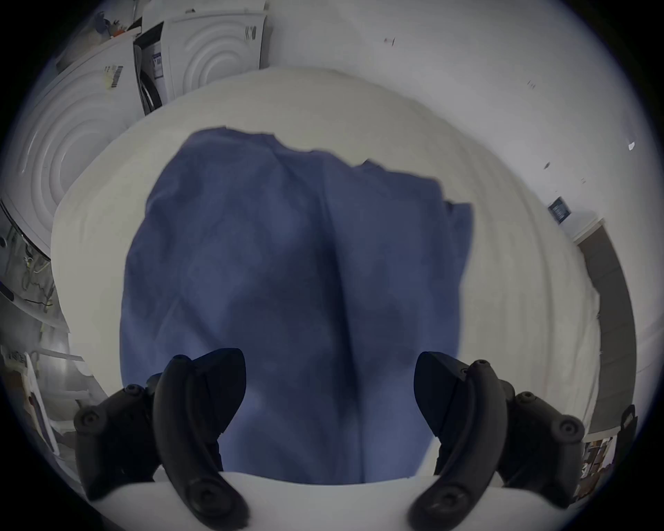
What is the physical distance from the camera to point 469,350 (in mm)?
154

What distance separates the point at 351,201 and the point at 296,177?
0.063 metres

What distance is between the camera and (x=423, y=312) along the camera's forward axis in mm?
142

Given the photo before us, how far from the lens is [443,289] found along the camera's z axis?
0.492 ft

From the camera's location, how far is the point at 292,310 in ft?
0.447

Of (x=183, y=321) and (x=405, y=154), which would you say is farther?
(x=405, y=154)

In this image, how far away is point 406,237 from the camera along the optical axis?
169 millimetres

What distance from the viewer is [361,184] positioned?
0.646ft

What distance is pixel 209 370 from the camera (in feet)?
0.199

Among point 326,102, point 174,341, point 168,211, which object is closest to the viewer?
point 174,341

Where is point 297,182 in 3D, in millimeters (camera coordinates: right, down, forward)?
(-35, -85, 185)

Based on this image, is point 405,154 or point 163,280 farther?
point 405,154

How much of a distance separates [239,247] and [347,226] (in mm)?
92

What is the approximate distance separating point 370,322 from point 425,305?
0.159ft

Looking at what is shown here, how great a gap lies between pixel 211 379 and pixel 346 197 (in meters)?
0.175

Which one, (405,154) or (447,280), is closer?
(447,280)

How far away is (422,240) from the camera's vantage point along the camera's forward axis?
0.167 meters

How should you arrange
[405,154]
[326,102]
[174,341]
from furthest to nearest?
[326,102], [405,154], [174,341]

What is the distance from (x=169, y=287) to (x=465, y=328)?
0.271 meters

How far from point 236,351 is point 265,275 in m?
0.064

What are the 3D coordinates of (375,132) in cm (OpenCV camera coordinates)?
(7.7, -24.3, 29.7)

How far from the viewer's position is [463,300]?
6.96 inches

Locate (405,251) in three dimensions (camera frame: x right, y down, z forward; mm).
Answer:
(63, -12, 162)
